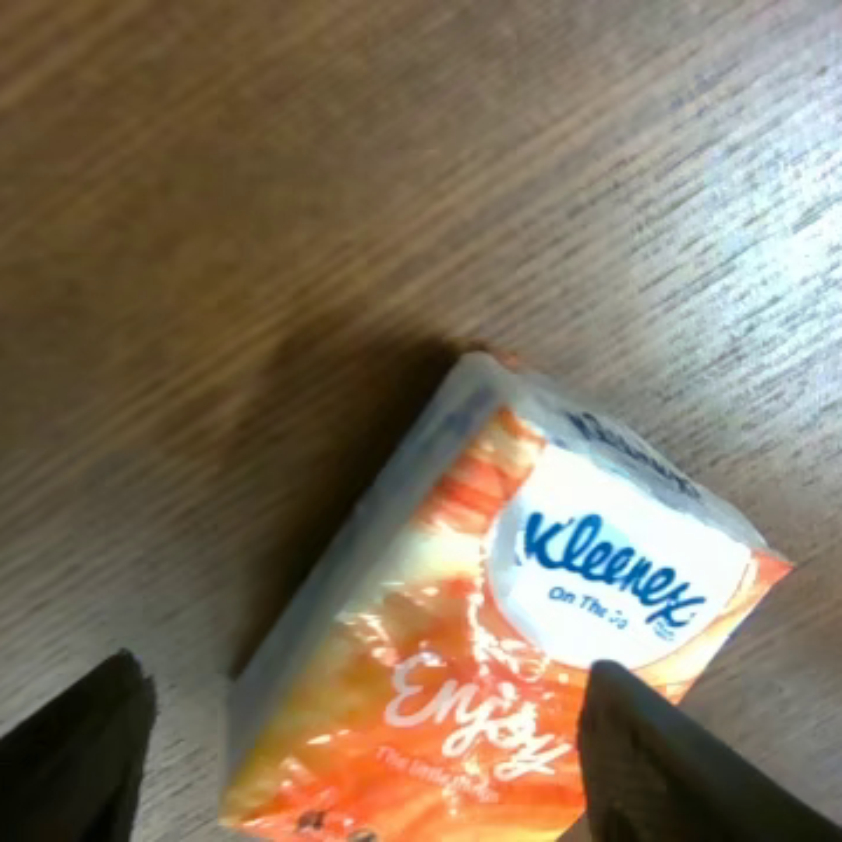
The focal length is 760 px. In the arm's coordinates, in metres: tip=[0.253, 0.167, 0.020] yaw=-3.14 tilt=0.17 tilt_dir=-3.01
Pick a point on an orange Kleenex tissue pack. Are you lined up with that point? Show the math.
Orange Kleenex tissue pack: at (520, 620)
Where the gripper would land: (352, 666)
Gap right in the picture ≈ 0.023 m
Gap up in the picture ≈ 0.005 m
Picture right, in the arm's axes = (cos(yaw), sin(yaw)) = (cos(-3.14), sin(-3.14)) = (-1.000, -0.002)
Picture up, in the arm's axes = (-sin(yaw), cos(yaw)) = (0.002, -1.000)
Move = gap right × picture right + gap up × picture up = 0.023 × (-1.000, -0.002) + 0.005 × (0.002, -1.000) = (-0.023, -0.005) m
Goal = tip + move = (0.253, 0.167) + (-0.023, -0.005) = (0.230, 0.162) m
Length of the move = √((-0.023)² + (-0.005)²) = 0.024 m
Lined up (within 0.02 m)? 0.024 ≥ 0.02, so no
